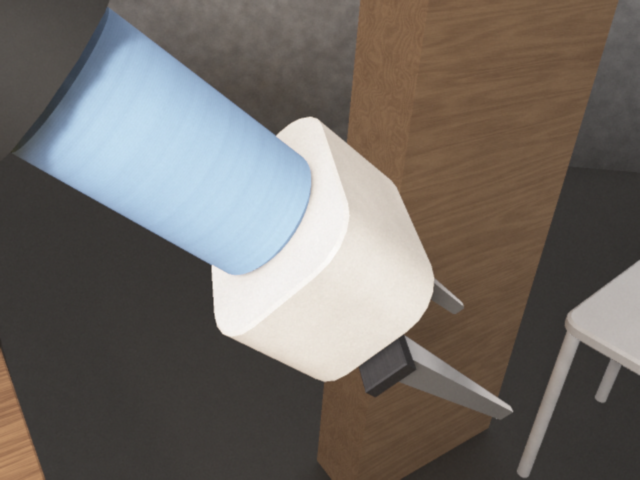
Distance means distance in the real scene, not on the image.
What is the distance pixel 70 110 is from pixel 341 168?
0.274ft

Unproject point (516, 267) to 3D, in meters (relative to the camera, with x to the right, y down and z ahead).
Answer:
(0.399, 0.056, 1.249)

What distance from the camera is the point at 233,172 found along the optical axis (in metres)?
0.170

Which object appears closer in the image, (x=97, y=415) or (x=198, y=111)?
(x=198, y=111)

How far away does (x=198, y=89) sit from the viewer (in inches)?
6.60

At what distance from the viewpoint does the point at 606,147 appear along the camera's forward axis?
294.2cm

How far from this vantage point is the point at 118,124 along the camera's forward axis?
0.151 m

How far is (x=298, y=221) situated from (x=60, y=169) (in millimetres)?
67

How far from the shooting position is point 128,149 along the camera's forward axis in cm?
15.5

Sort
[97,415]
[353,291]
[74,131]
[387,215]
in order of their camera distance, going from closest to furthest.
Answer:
[74,131]
[353,291]
[387,215]
[97,415]

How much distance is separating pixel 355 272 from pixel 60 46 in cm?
9.5

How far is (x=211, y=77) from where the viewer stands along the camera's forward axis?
2.884 m

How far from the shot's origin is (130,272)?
6.660 ft

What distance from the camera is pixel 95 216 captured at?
2.317 metres

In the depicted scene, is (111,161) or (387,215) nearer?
(111,161)

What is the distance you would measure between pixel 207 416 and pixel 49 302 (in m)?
0.685

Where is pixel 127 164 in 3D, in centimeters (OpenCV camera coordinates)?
(-4.9, -1.9, 15.7)

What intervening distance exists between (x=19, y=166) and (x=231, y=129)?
9.095 feet

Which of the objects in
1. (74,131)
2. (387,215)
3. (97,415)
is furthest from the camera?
(97,415)

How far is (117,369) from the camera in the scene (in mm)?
1653

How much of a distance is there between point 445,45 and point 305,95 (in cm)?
211.2

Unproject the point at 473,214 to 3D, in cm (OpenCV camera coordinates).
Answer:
(26.8, -4.5, 107.4)
